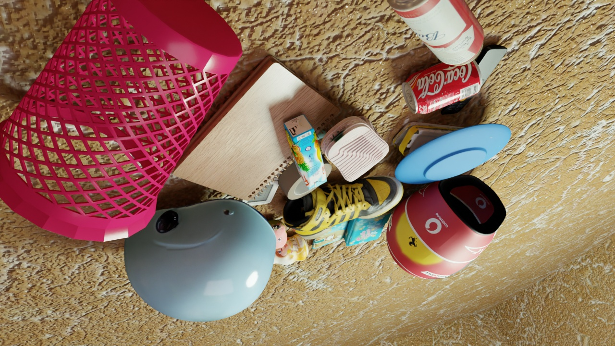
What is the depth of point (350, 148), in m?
0.686
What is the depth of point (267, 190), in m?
0.752
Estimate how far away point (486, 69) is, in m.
0.717
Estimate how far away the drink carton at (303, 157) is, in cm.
65.8
